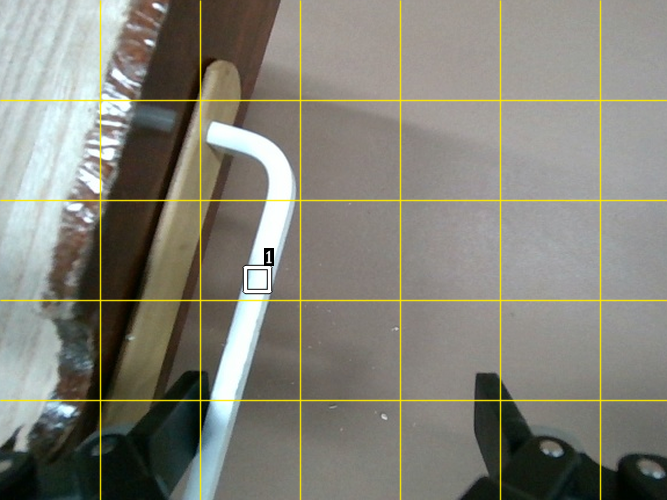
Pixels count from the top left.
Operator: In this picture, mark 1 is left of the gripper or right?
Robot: Left.
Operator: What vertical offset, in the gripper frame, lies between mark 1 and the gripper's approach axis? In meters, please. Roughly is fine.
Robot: 0.05 meters up.
